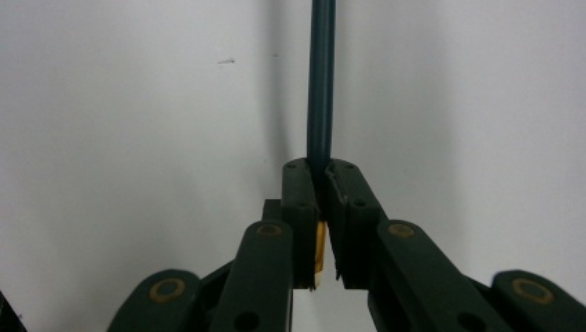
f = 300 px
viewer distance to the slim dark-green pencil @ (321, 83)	3 in
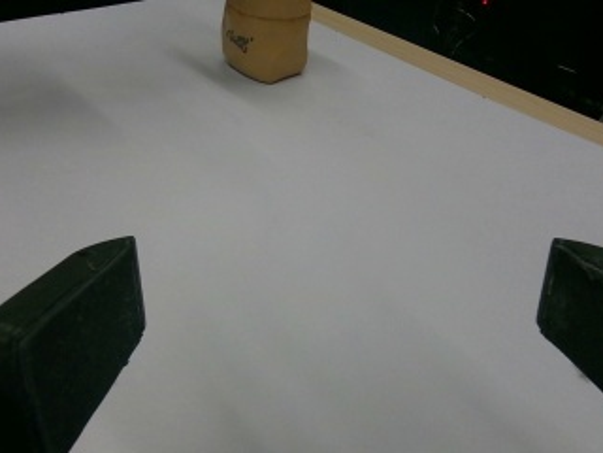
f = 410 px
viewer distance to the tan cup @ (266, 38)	14 in
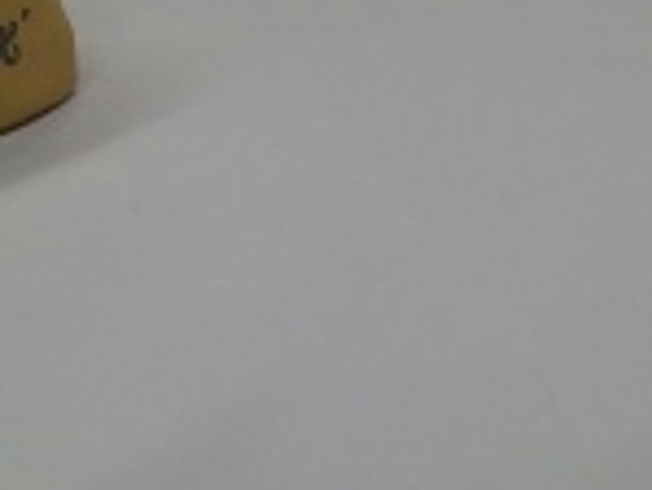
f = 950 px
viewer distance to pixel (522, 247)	10 in
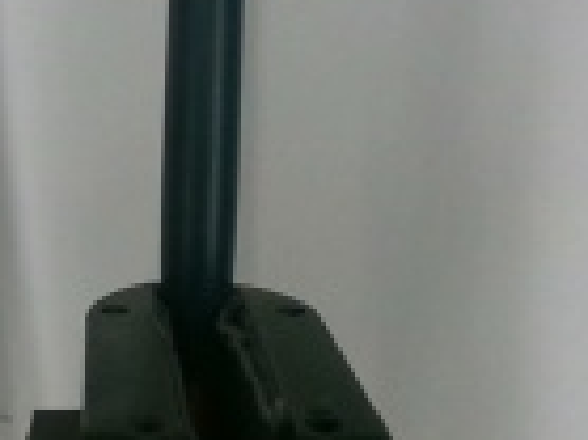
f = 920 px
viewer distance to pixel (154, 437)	3 in
